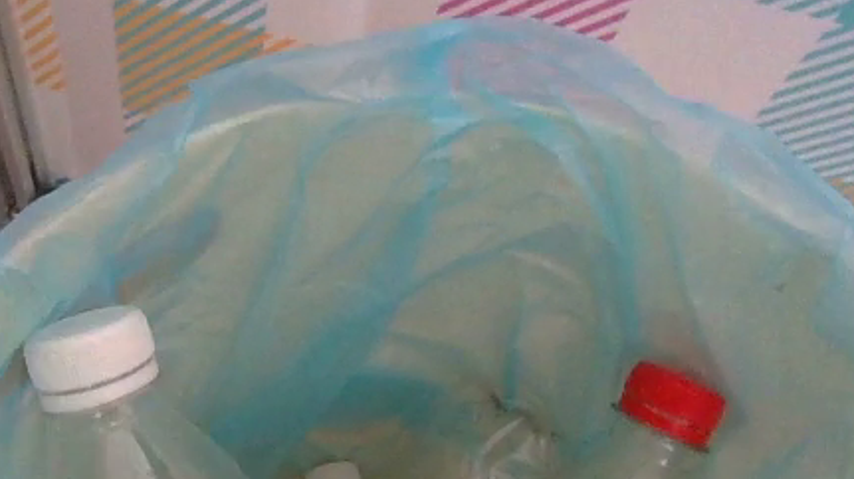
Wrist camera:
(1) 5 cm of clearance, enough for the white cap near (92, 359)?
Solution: yes
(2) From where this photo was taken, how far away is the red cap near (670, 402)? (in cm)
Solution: Looking through the camera, the red cap near (670, 402) is about 24.5 cm away.
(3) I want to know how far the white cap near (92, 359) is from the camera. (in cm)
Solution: The distance between the lens and the white cap near (92, 359) is 16.7 cm.
